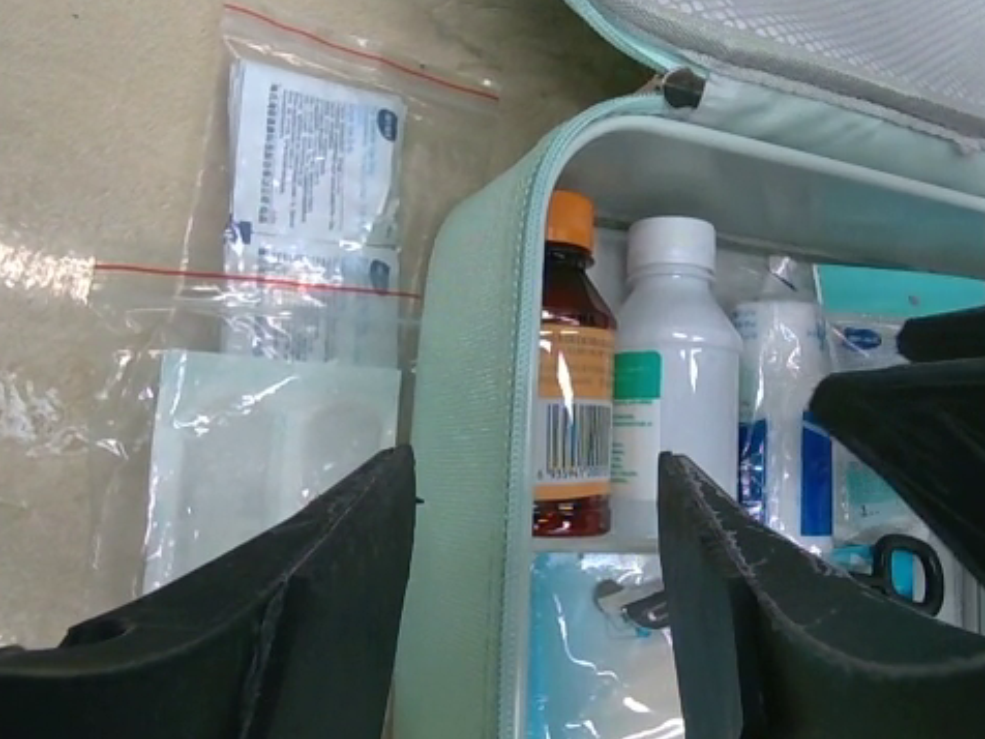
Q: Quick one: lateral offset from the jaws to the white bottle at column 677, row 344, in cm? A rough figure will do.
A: right 4 cm
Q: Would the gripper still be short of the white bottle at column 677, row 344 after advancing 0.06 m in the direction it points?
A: yes
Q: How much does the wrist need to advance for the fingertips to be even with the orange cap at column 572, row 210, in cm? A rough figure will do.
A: approx. 11 cm
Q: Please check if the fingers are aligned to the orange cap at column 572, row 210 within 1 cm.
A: no
